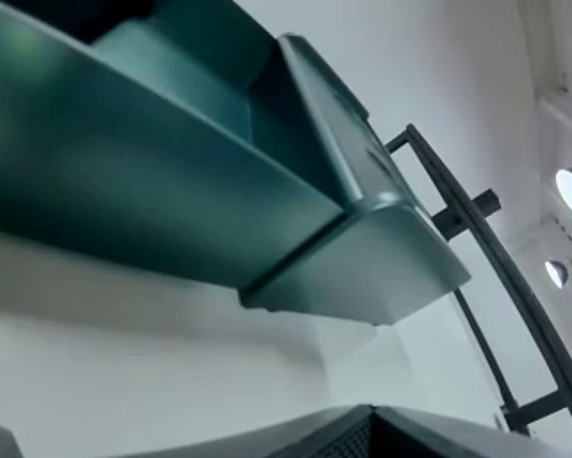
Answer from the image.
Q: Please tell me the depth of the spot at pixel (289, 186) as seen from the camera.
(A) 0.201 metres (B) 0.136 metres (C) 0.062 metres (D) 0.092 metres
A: (D) 0.092 metres
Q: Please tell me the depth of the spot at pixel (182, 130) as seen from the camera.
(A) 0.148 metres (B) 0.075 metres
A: (B) 0.075 metres
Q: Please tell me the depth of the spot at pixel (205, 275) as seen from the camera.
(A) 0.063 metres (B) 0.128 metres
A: (B) 0.128 metres
